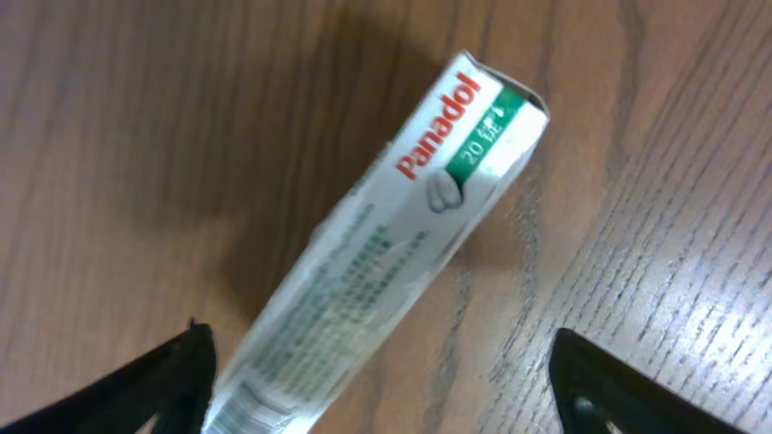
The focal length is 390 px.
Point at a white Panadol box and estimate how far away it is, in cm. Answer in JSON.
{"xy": [395, 229], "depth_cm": 8.1}
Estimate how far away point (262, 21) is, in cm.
13.2
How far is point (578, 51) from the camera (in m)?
0.117
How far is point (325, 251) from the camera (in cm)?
8.5
